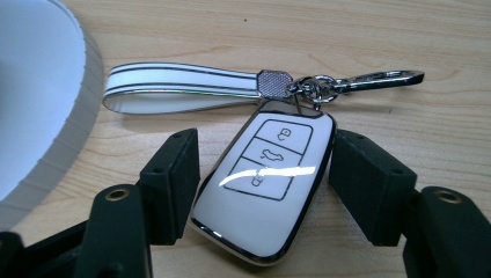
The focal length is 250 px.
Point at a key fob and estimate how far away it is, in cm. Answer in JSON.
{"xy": [258, 188], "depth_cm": 9.3}
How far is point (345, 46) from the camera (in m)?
0.14
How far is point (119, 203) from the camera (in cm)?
6.1
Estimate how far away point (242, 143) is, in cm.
10.3
